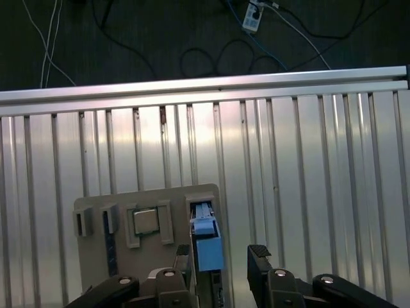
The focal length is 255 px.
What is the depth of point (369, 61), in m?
1.276
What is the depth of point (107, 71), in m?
1.221
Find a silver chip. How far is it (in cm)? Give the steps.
Pixel: (146, 221)
Endpoints: (144, 209), (147, 234)
Apparent size = √((147 - 144)² + (234 - 209)²) = 25 px
Real size ≈ 3.4 cm
Distance = focal length × real size / apparent size = 255 × 3.4 / 25 = 34.7 cm
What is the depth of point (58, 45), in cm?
122.0
